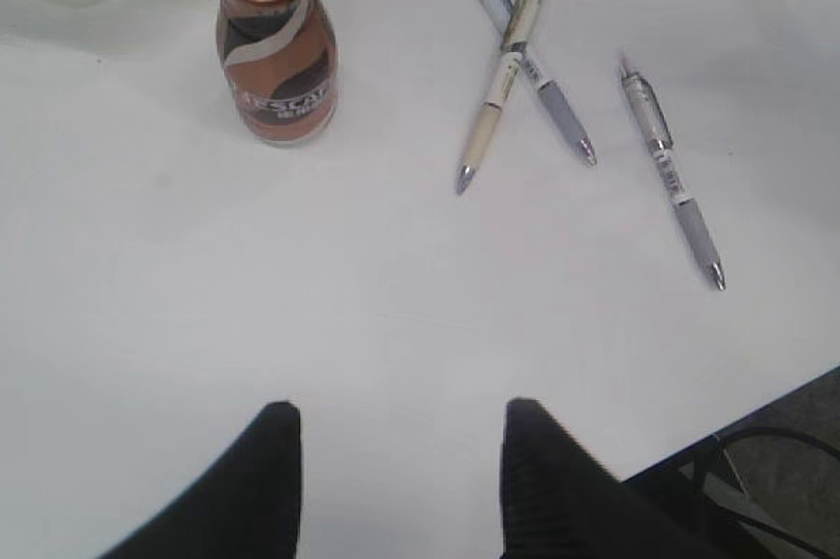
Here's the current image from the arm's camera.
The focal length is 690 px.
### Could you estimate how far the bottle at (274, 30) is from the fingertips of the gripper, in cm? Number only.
22.5

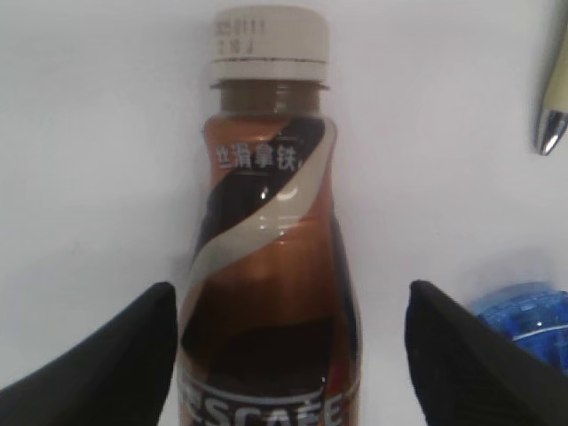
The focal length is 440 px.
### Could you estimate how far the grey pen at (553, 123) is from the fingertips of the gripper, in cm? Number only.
10.8

